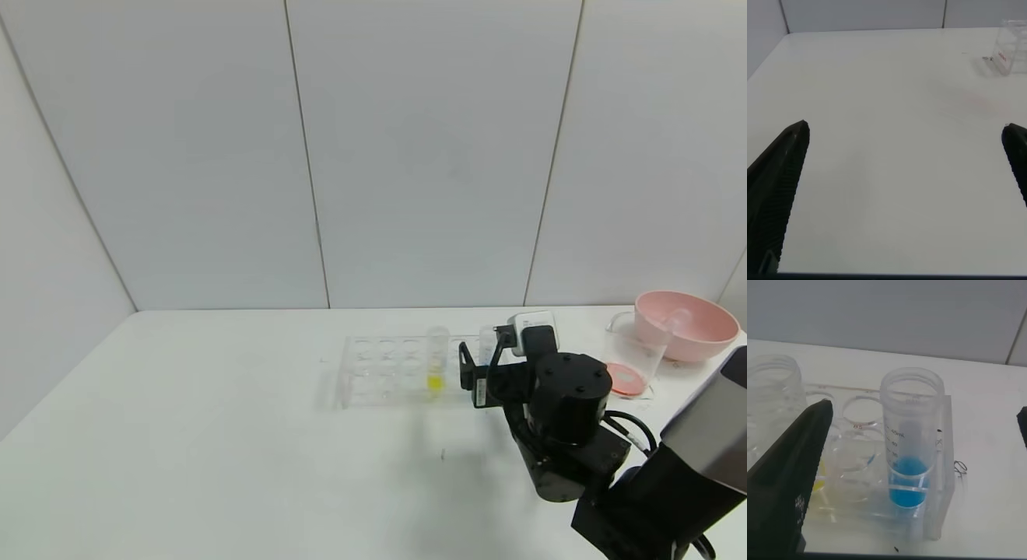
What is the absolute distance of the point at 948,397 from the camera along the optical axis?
302 mm

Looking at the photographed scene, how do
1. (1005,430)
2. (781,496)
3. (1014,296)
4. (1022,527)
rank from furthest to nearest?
(1014,296) > (1005,430) > (1022,527) > (781,496)

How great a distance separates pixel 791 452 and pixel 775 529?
1.02 inches

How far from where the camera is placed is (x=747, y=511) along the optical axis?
6.9cm

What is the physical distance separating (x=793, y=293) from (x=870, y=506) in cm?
29.3

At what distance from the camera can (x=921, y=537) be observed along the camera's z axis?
185 millimetres

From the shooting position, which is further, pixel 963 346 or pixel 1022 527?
pixel 963 346

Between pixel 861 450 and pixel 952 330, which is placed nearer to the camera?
pixel 861 450

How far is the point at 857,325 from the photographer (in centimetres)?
35.3

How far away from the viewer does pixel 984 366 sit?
356 mm

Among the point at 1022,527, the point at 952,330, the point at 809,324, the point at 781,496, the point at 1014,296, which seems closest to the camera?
the point at 781,496

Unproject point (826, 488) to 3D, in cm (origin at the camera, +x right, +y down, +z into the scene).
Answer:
(-4.5, 5.1, 19.1)

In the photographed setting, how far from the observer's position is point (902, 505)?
17.2cm

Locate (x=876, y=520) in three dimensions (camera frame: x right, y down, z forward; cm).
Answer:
(-0.8, 7.7, 19.3)

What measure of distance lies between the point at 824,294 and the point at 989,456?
28.4cm

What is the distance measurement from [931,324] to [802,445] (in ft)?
0.967

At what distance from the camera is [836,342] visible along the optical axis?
37.7cm

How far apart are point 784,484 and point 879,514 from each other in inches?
5.18

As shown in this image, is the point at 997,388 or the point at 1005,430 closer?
the point at 1005,430

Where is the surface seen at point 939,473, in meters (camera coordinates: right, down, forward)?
(0.047, 0.048, 0.224)

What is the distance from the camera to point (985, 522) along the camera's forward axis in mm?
193

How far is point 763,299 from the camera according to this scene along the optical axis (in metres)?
0.349

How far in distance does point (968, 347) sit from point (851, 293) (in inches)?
6.76
